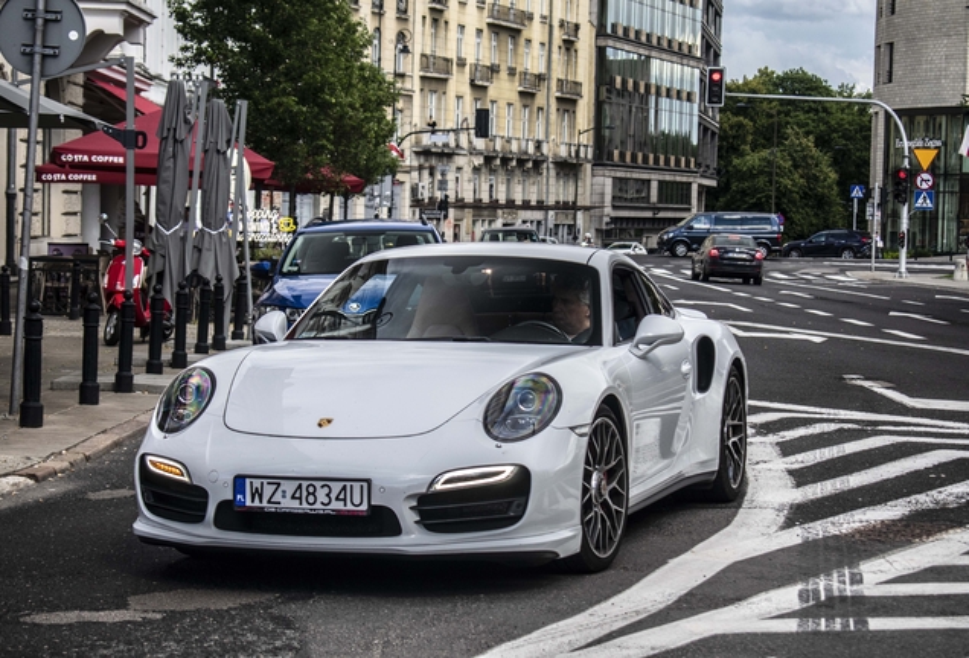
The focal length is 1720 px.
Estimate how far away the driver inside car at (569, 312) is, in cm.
756.6
